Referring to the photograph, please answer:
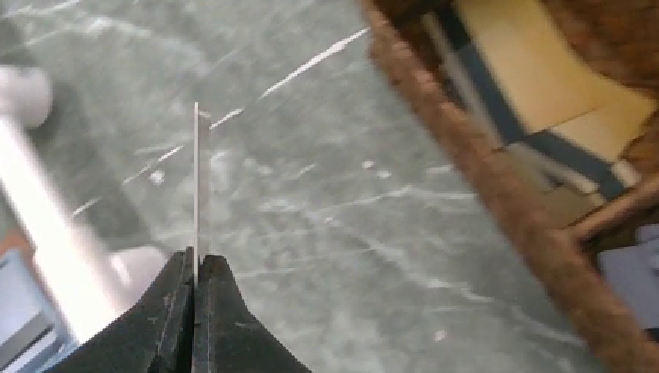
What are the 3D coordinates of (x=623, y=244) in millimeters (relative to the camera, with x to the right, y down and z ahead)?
(129, 26, 317)

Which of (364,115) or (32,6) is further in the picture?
(32,6)

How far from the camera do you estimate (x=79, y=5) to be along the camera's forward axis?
42.6cm

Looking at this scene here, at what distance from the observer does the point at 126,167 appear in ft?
1.256

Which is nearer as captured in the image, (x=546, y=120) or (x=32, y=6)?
(x=546, y=120)

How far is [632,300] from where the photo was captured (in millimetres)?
311

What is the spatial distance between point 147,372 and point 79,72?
375mm

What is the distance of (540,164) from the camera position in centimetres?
33.3

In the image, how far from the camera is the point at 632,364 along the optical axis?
0.870 feet

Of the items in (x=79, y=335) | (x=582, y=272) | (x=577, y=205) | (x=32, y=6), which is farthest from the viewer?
(x=32, y=6)

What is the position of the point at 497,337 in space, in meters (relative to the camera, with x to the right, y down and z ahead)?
(0.076, 0.069, 0.319)

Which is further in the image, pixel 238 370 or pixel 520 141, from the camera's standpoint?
pixel 520 141

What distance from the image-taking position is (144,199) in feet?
1.227

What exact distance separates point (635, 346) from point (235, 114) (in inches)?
9.00

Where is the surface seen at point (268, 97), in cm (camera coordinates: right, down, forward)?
(-3.6, -5.1, 37.7)

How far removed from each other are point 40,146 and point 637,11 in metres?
0.333

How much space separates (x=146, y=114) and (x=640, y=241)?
268 millimetres

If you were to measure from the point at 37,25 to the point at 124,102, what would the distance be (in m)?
0.101

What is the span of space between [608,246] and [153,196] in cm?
23.4

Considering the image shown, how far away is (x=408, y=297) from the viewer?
1.086ft

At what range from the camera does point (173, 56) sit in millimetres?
398

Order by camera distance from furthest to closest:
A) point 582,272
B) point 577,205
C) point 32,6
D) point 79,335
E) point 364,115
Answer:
point 32,6 → point 364,115 → point 577,205 → point 79,335 → point 582,272

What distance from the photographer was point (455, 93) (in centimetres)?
35.2
